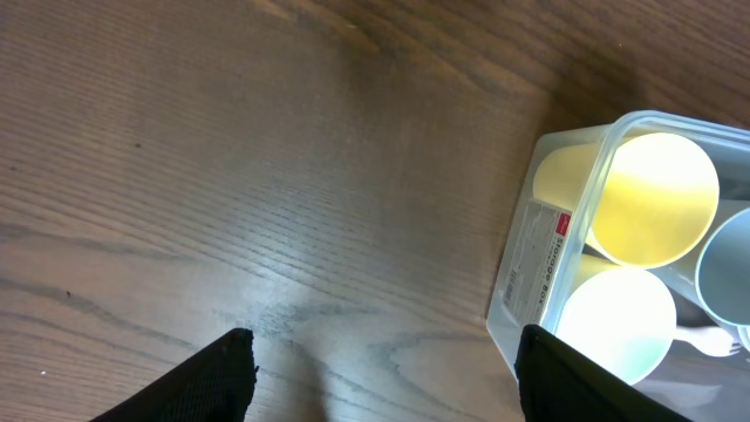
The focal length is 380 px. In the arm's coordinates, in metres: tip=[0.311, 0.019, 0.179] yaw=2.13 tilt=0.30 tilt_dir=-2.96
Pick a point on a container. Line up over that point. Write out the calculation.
Container: pixel (545, 245)
Spot straight below the gripper: (348, 212)
Offset right in the picture ≈ 0.115 m
Offset up in the picture ≈ -0.010 m
Picture right, in the arm's axes = (cos(yaw), sin(yaw)) = (cos(2.13), sin(2.13)) = (-0.531, 0.848)
Picture up, in the arm's axes = (-sin(yaw), cos(yaw)) = (-0.848, -0.531)
Move = offset right * picture right + offset up * picture up = 0.115 * (-0.531, 0.848) + (-0.010) * (-0.848, -0.531) = (-0.053, 0.103) m
Target = tip + move = (0.311, 0.019) + (-0.053, 0.103) = (0.258, 0.122) m
Length of the move = sqrt((-0.053)^2 + 0.103^2) = 0.116 m
Lined up to begin with (within 0.02 m)? 0.116 >= 0.02, so no
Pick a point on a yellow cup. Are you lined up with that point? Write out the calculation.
Yellow cup: pixel (660, 195)
Spot straight below the gripper: (348, 212)
Offset right in the picture ≈ 0.187 m
Offset up in the picture ≈ 0.021 m
Picture right, in the arm's axes = (cos(yaw), sin(yaw)) = (cos(2.13), sin(2.13)) = (-0.531, 0.848)
Picture up, in the arm's axes = (-sin(yaw), cos(yaw)) = (-0.848, -0.531)
Move = offset right * picture right + offset up * picture up = 0.187 * (-0.531, 0.848) + 0.021 * (-0.848, -0.531) = (-0.117, 0.147) m
Target = tip + move = (0.311, 0.019) + (-0.117, 0.147) = (0.194, 0.166) m
Length of the move = sqrt((-0.117)^2 + 0.147^2) = 0.188 m
Lined up (within 0.02 m)? 0.188 >= 0.02, so no
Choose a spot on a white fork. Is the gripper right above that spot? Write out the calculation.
White fork: pixel (709, 339)
Spot straight below the gripper: (348, 212)
Offset right in the picture ≈ 0.304 m
Offset up in the picture ≈ -0.111 m
Picture right, in the arm's axes = (cos(yaw), sin(yaw)) = (cos(2.13), sin(2.13)) = (-0.531, 0.848)
Picture up, in the arm's axes = (-sin(yaw), cos(yaw)) = (-0.848, -0.531)
Move = offset right * picture right + offset up * picture up = 0.304 * (-0.531, 0.848) + (-0.111) * (-0.848, -0.531) = (-0.067, 0.317) m
Target = tip + move = (0.311, 0.019) + (-0.067, 0.317) = (0.244, 0.336) m
Length of the move = sqrt((-0.067)^2 + 0.317^2) = 0.324 m
Lined up (within 0.02 m)? 0.324 >= 0.02, so no
